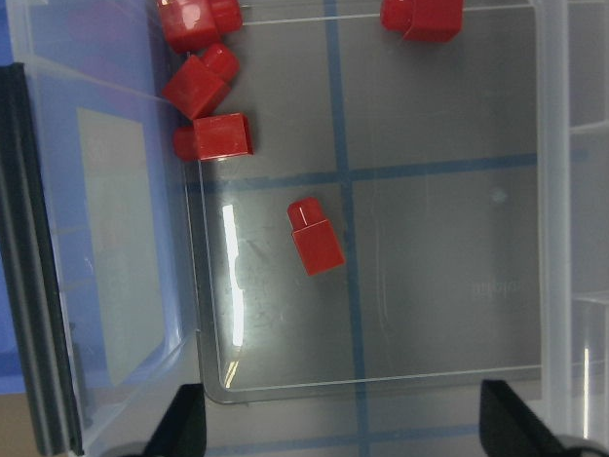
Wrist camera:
[request] Point to a red block.
[reply] x=316, y=240
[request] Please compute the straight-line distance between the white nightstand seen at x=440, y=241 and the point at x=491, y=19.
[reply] I don't see a white nightstand.
[request] For this image, determine the depth of the point at x=372, y=148.
[reply] Roughly 377 millimeters
[request] Checking: how far is the point at x=475, y=365 from my camera right now?
[reply] Roughly 403 millimeters
